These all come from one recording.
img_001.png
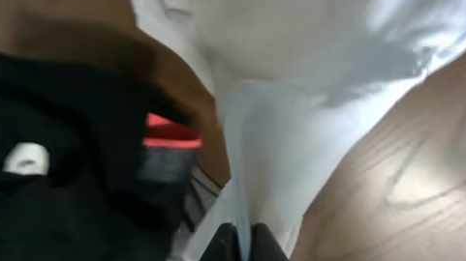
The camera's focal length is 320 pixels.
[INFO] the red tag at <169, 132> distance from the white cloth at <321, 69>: 0.176 m.
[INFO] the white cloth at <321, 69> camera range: 0.333 m.
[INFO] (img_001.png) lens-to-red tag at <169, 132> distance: 0.344 m.
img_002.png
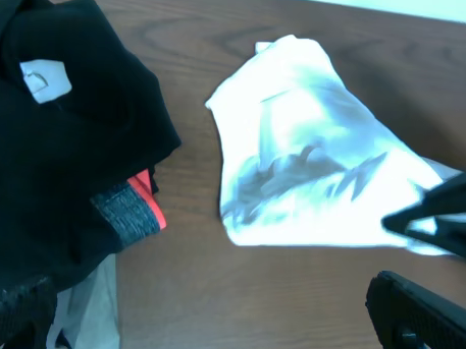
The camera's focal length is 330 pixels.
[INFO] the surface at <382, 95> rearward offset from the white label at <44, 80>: 0.298 m.
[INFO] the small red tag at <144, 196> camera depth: 0.289 m.
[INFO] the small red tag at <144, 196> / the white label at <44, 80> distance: 0.121 m.
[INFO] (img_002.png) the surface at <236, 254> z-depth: 0.373 m.
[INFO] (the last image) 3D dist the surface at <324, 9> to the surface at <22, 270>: 0.553 m.
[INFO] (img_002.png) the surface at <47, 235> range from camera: 0.219 m.
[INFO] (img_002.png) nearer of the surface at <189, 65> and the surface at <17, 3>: The surface at <17, 3>.
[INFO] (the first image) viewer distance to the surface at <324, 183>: 0.368 m.
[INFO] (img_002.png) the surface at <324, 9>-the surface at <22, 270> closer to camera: The surface at <22, 270>.
